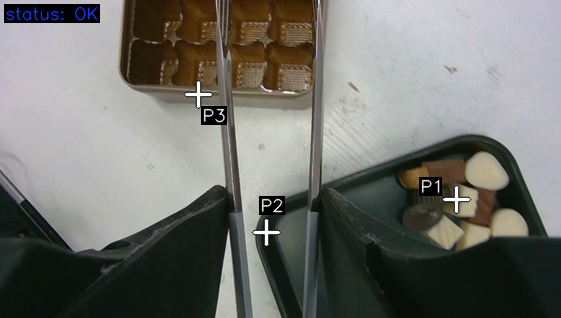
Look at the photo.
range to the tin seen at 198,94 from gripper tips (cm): 15.0
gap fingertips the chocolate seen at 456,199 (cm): 19.2
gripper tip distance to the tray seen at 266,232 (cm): 14.4
